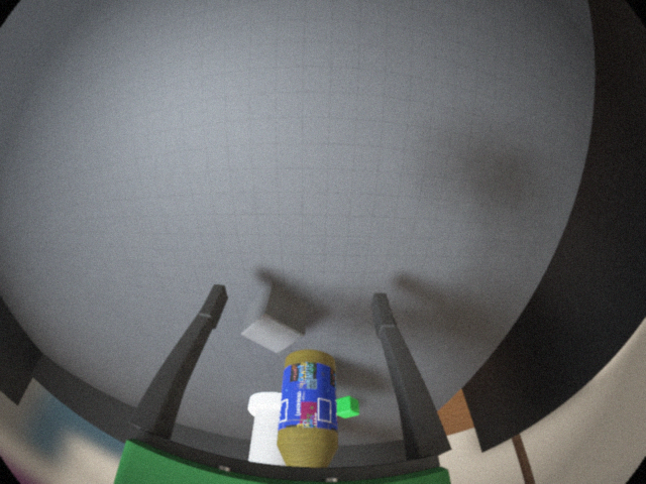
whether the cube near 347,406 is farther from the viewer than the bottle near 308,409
Yes
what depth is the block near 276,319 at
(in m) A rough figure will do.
About 0.15 m
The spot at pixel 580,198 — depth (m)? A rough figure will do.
About 0.25 m
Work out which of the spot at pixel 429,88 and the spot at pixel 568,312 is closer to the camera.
The spot at pixel 429,88
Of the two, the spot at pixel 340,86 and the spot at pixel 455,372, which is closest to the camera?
The spot at pixel 340,86
